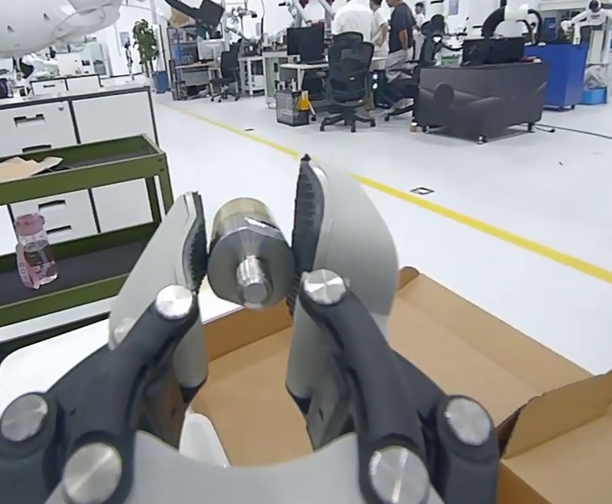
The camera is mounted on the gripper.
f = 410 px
**Please tell me the depth of the spot at pixel <371, 448> as seen from the camera. (Unit: centimetres)**
7 cm

**I'd like to know the distance between the spot at pixel <189, 42> and the spot at pixel <424, 295>. (Unit: centimetres)**
595 cm

**Tell me how far into the scene the spot at pixel <543, 154> sits, measured from the camera. (Unit: centimetres)**
283 cm

**What is the distance between the camera and the spot at pixel <442, 297>? (Unit: centimetres)**
69 cm

**The spot at pixel <424, 295> — depth? (Unit: centimetres)**
71 cm

**How far is the spot at pixel <579, 55> from me, looking through this camera? (Unit: centimetres)**
352 cm

**Who's closer to the camera, the spot at pixel <189, 42> or the spot at pixel <609, 20>?**
the spot at pixel <609, 20>

